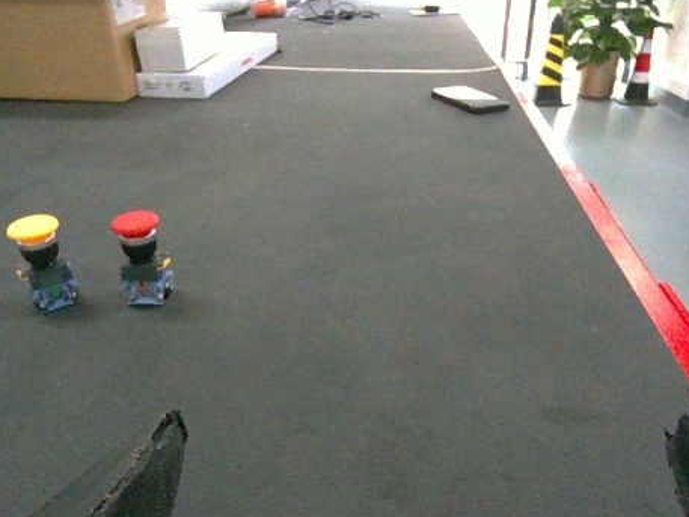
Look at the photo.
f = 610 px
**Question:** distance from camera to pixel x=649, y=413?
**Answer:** roughly 411 millimeters

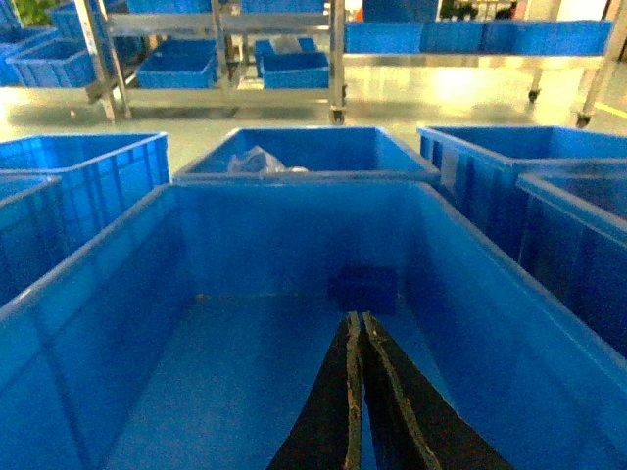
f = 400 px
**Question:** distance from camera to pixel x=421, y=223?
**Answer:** roughly 454 millimeters

